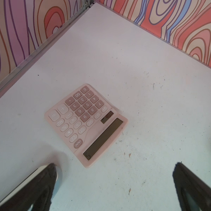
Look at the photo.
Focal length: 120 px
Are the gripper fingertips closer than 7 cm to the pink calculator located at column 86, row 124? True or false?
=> false
